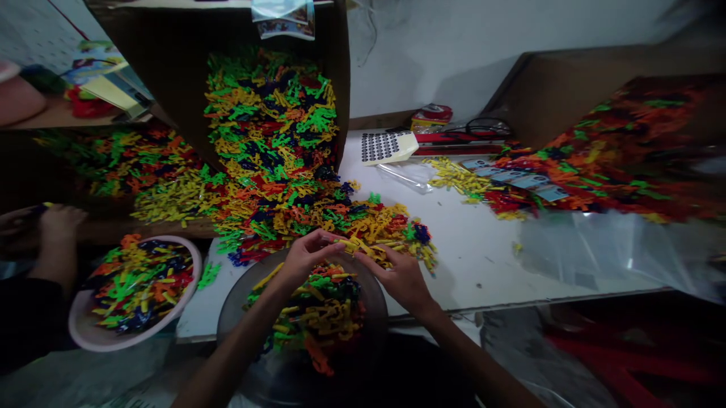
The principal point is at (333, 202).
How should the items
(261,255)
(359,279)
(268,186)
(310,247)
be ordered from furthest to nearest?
(268,186) > (261,255) > (359,279) > (310,247)

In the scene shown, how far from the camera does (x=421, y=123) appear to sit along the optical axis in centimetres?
96.9

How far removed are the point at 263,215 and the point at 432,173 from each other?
728 mm

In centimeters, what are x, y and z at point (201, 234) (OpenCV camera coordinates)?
(-45.2, 14.5, 61.2)

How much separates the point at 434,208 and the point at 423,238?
0.18 m

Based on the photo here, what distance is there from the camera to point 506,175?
2.306 ft

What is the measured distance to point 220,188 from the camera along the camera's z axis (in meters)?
0.69

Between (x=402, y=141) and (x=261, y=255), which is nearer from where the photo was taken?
(x=261, y=255)

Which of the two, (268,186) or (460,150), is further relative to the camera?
(460,150)

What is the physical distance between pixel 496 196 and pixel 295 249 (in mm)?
764

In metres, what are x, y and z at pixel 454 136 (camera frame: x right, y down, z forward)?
(0.559, -0.401, 0.818)

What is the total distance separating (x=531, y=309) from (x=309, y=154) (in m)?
1.39

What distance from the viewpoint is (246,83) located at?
2.031ft

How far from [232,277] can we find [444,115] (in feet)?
4.36

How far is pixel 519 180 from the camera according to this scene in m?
0.65

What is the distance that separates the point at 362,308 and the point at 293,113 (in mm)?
788

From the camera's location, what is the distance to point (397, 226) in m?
0.56

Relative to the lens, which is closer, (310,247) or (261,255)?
(310,247)

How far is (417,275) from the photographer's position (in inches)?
10.10

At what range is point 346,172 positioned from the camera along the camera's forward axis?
852mm

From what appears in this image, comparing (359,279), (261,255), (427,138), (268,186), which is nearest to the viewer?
(359,279)

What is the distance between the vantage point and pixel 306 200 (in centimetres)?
59.0

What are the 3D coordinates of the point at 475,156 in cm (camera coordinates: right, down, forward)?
(68.4, -29.2, 85.6)
